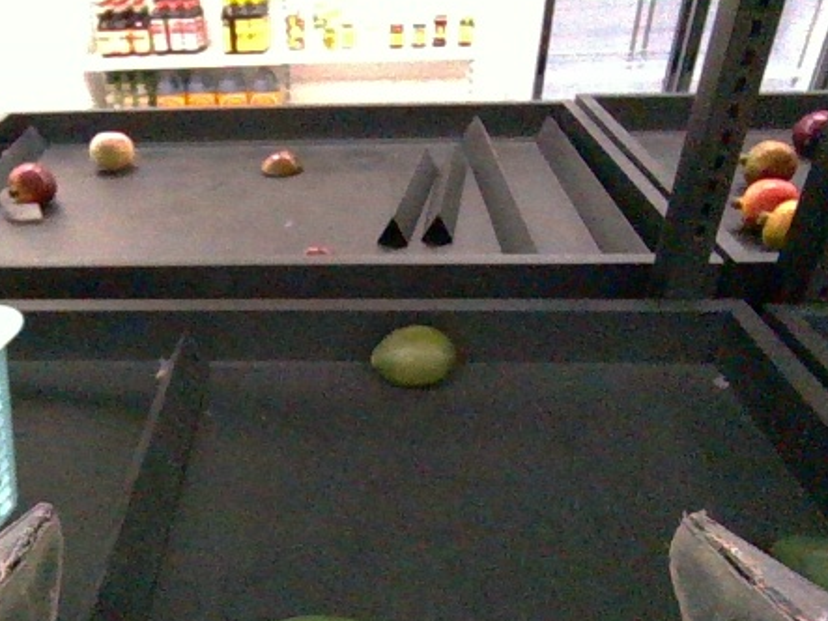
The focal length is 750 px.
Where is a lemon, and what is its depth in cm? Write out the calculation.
Location: (414, 356)
Edges: (372, 356), (455, 356)
Span in pixels = 455 - 372 = 83 px
Real span ~ 9.1 cm
Depth = focal length * real span / span in pixels = 750 * 9.1 / 83 = 82.2 cm
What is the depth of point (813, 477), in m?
0.667
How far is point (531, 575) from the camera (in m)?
0.603
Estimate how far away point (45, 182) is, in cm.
122.2
